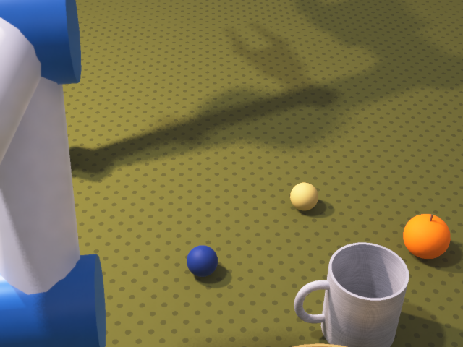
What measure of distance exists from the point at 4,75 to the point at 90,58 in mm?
874

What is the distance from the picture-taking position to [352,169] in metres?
1.04

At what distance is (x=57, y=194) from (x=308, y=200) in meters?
0.47

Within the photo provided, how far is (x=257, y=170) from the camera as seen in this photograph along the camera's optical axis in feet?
3.39

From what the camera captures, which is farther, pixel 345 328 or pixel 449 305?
pixel 449 305

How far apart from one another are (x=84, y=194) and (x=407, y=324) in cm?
48.7

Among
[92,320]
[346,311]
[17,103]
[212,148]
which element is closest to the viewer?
[17,103]

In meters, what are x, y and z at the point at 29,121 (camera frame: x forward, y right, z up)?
(0.509, -0.153, 0.040)

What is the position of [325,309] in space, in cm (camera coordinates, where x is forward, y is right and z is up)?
(76.5, 10.7, -15.4)

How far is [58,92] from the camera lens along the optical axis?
52.7 centimetres

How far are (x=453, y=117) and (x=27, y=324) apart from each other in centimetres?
85.6

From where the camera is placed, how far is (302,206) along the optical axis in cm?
94.1

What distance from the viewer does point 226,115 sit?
1156 mm

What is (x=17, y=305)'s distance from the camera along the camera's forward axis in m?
0.53

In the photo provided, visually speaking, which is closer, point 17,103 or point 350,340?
point 17,103

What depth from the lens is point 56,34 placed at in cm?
48.9

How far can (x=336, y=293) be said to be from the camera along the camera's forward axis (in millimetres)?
726
